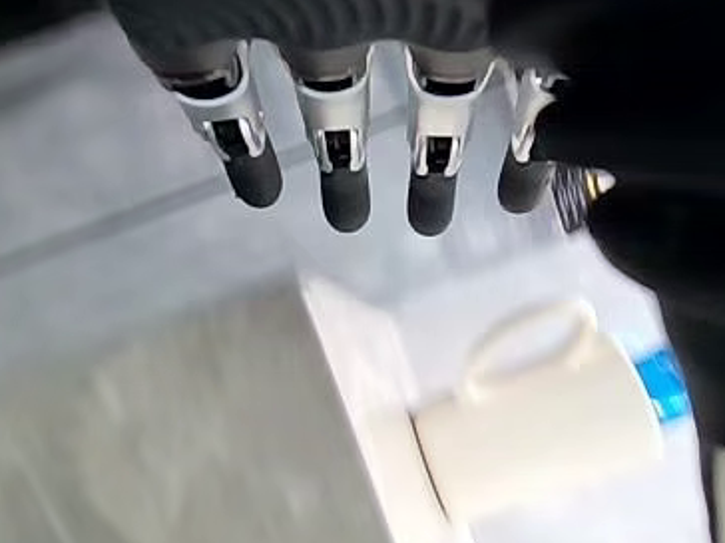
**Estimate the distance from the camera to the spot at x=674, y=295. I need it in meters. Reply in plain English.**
The depth of the spot at x=674, y=295 is 0.063 m.

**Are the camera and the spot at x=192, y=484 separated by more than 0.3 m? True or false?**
false

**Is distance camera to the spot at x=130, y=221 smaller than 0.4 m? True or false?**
false

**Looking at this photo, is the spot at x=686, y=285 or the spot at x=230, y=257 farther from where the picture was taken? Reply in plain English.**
Comparing the spot at x=230, y=257 and the spot at x=686, y=285, the more distant object is the spot at x=230, y=257.

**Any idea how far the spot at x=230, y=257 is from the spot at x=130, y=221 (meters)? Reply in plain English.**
The straight-line distance between the spot at x=230, y=257 and the spot at x=130, y=221 is 0.103 m.

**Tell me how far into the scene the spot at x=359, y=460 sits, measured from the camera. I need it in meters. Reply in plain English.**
The spot at x=359, y=460 sits 0.174 m from the camera.

